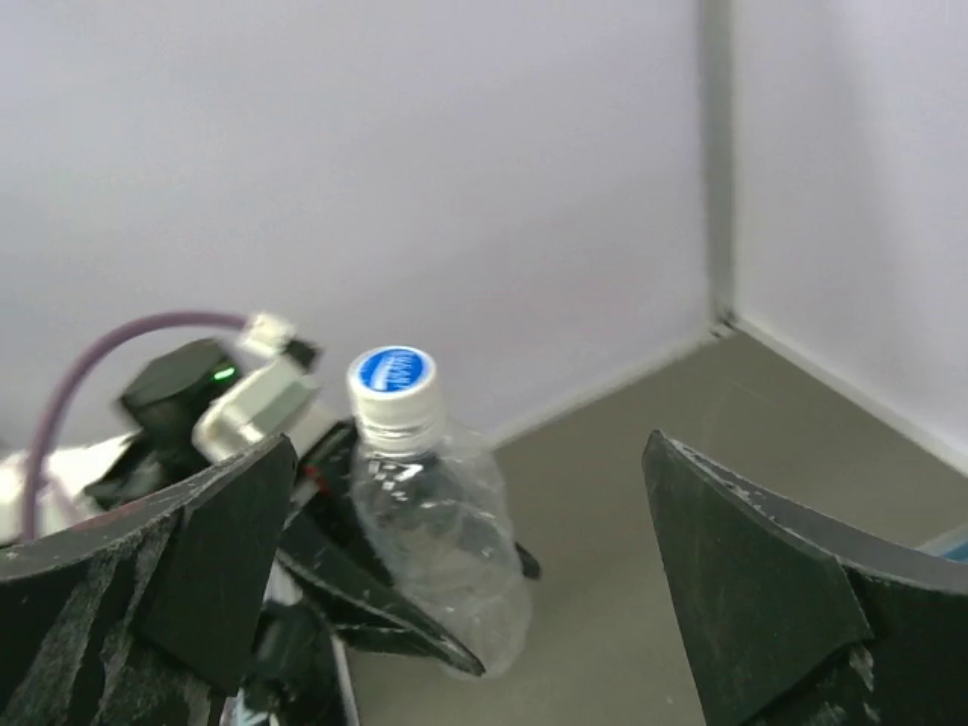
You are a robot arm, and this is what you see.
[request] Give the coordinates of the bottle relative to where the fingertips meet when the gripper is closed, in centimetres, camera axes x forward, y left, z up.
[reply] (7.3, 1.7, -2.3)
